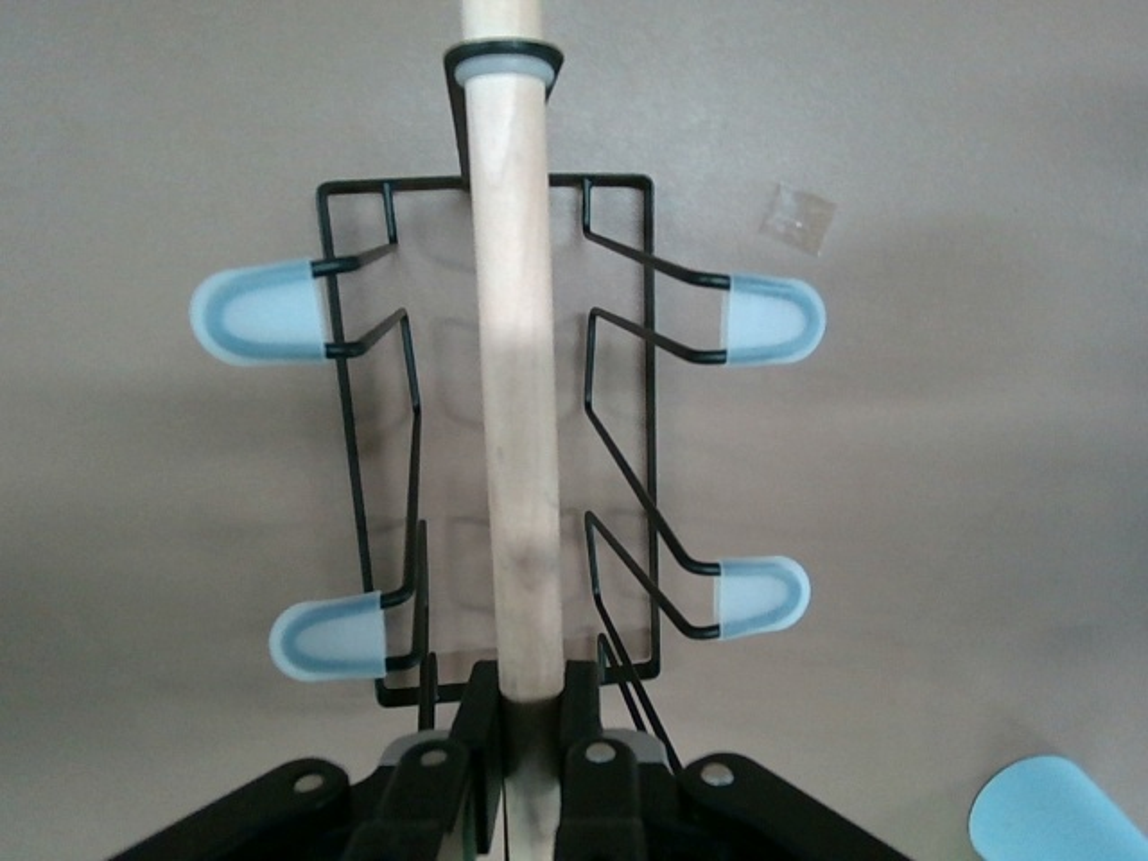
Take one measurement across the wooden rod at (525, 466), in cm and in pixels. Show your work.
Physical span ≈ 1.3 cm
Edges: (486, 468), (556, 465)
Span in the image = √((556 − 486)² + (468 − 465)²) = 70 px
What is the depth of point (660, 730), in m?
0.353
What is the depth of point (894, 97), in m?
0.298
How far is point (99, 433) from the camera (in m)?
0.285
